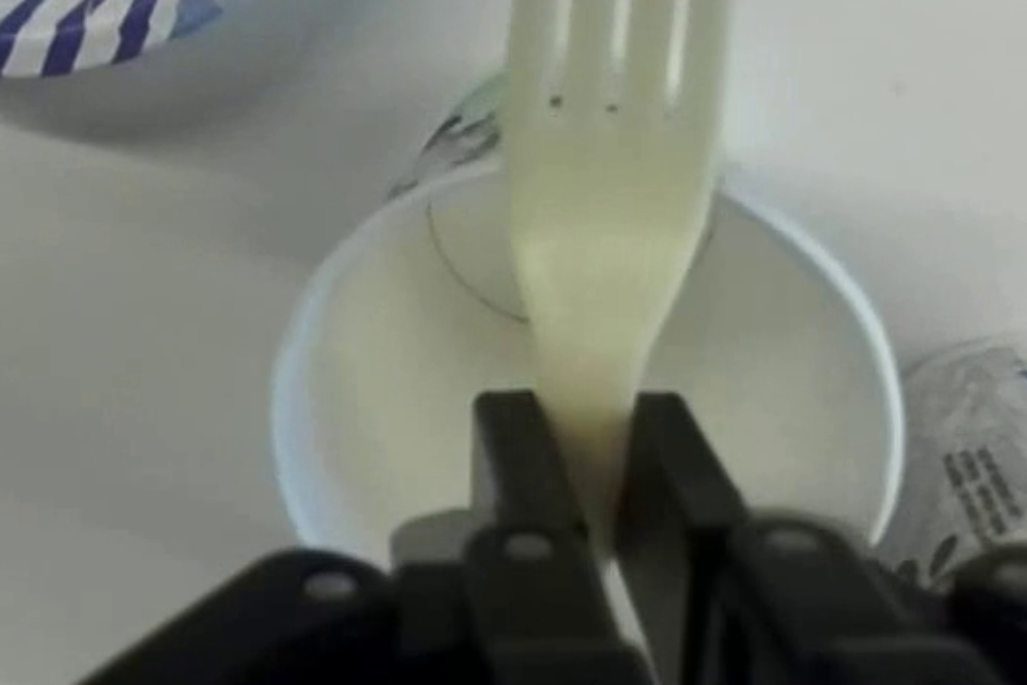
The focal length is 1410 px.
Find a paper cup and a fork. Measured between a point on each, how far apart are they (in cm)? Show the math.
Paper cup: at (356, 465), depth ≈ 21.1 cm
Fork: at (611, 114), depth ≈ 16.4 cm
Gap in the image plane ≈ 5.5 cm
Depth gap = 21.1 - 16.4 = 4.7 cm
Total distance = sqrt(gap in the image plane^2 + depth gap^2) = sqrt(5.5^2 + 4.7^2) = 7.2 cm
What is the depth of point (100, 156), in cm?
31.1
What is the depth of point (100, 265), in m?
0.323
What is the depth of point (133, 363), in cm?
33.3
